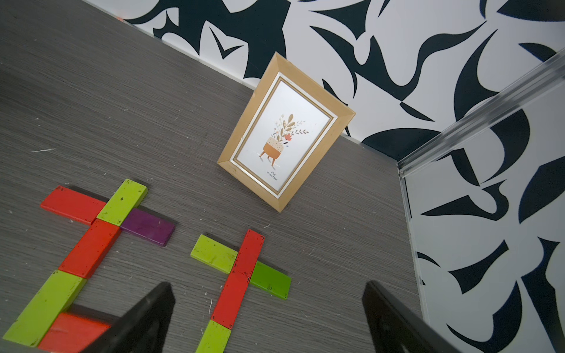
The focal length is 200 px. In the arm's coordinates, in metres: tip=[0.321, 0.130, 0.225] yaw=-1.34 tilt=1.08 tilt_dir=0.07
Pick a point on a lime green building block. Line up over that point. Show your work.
Lime green building block: pixel (267, 278)
Going straight down, the gripper lands at: (226, 309)
Error right in the image ≈ 0.055 m
Error up in the image ≈ 0.036 m
Image right, in the arm's axes = (cos(yaw), sin(yaw)) = (cos(-1.34), sin(-1.34)) = (0.229, -0.973)
Image up, in the arm's axes = (-sin(yaw), cos(yaw)) = (0.973, 0.229)
Move = error right * image right + error up * image up = 0.055 * (0.229, -0.973) + 0.036 * (0.973, 0.229) = (0.048, -0.045) m
Target = tip + move = (0.321, 0.130) + (0.048, -0.045) = (0.369, 0.085) m
Length of the move = sqrt(0.048^2 + (-0.045)^2) = 0.066 m
Lined up before moving (within 0.02 m)? 0.066 >= 0.02, so no
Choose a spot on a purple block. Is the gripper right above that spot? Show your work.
Purple block: pixel (142, 224)
Going straight down, the gripper lands at: (226, 309)
Error right in the image ≈ -0.123 m
Error up in the image ≈ 0.087 m
Image right, in the arm's axes = (cos(yaw), sin(yaw)) = (cos(-1.34), sin(-1.34)) = (0.229, -0.973)
Image up, in the arm's axes = (-sin(yaw), cos(yaw)) = (0.973, 0.229)
Move = error right * image right + error up * image up = -0.123 * (0.229, -0.973) + 0.087 * (0.973, 0.229) = (0.056, 0.140) m
Target = tip + move = (0.321, 0.130) + (0.056, 0.140) = (0.377, 0.270) m
Length of the move = sqrt(0.056^2 + 0.140^2) = 0.151 m
Lined up (within 0.02 m)? 0.151 >= 0.02, so no
